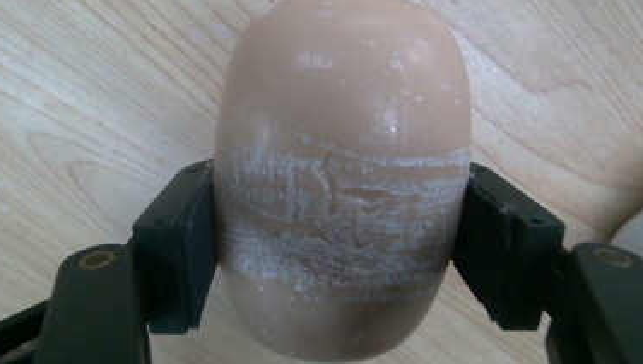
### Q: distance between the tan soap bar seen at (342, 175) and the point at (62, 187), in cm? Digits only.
10.9

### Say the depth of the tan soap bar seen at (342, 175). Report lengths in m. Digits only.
0.068

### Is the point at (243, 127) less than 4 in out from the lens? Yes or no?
yes

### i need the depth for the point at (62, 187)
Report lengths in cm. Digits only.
12.4

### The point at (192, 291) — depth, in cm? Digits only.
7.0

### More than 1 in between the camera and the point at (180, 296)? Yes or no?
yes

